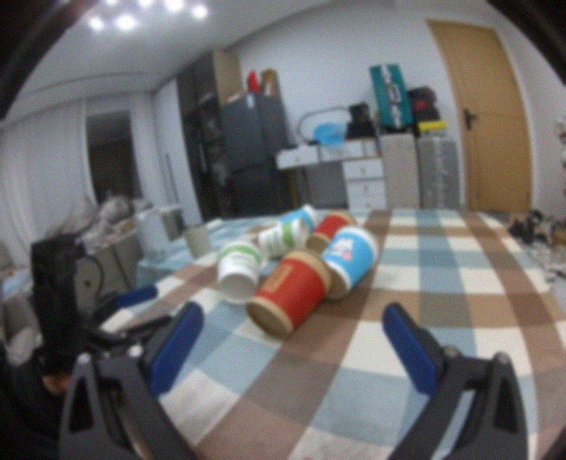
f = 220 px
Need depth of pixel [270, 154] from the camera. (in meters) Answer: ~2.08 meters
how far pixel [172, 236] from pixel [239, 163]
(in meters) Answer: ~1.33 meters
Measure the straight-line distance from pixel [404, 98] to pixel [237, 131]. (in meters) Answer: ~1.71 meters
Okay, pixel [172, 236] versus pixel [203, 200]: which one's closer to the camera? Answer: Pixel [172, 236]
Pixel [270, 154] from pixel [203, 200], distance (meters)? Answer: ~1.36 meters
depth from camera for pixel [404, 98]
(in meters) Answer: ~1.36 meters
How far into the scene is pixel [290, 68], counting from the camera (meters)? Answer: ~1.90 meters
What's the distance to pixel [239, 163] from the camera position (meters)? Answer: ~2.21 meters
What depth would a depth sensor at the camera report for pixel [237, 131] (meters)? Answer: ~2.06 meters
